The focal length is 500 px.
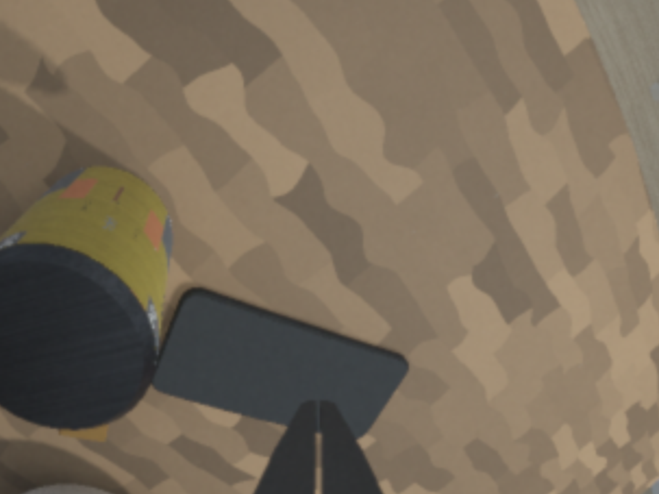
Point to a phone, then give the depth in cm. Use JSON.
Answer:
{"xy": [270, 364], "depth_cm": 28.2}

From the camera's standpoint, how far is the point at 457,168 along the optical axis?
27.1 cm

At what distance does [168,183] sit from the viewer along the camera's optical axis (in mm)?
238

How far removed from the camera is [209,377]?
27.6cm

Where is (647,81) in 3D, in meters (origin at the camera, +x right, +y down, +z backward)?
(1.006, -0.535, -1.300)

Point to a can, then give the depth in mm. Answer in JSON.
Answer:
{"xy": [70, 303], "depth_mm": 136}

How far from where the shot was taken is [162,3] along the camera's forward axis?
0.20 meters

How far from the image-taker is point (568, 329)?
0.34 m

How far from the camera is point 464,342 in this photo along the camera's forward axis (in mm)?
321

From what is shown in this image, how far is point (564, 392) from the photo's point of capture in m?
0.37

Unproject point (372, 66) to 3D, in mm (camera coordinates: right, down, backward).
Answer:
(22, -91, -239)

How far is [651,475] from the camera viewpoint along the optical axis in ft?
1.62

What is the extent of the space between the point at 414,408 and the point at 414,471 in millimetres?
70
